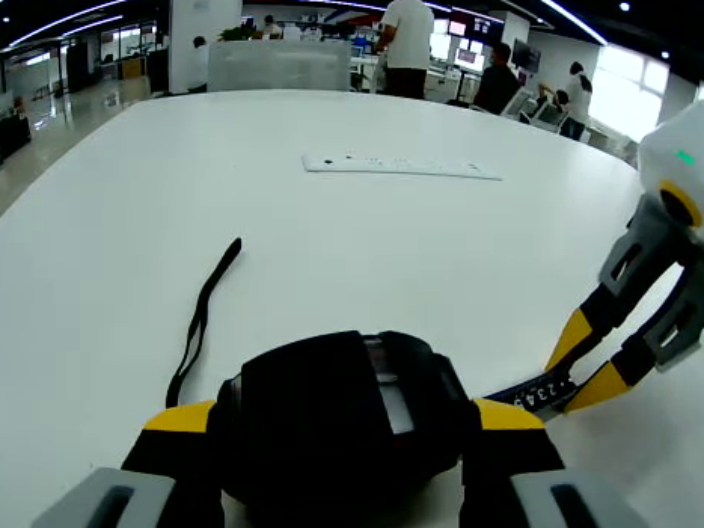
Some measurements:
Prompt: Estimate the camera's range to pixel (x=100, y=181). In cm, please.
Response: Roughly 30.7 centimetres from the viewpoint.

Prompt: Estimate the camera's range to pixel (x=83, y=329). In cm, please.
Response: Roughly 15.5 centimetres from the viewpoint.

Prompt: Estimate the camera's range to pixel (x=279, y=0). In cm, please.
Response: Roughly 470.9 centimetres from the viewpoint.

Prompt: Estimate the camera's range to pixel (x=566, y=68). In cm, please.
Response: Roughly 456.1 centimetres from the viewpoint.

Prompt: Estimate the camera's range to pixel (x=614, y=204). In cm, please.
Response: Roughly 51.7 centimetres from the viewpoint.

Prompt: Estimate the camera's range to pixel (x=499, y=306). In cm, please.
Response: Roughly 22.5 centimetres from the viewpoint.

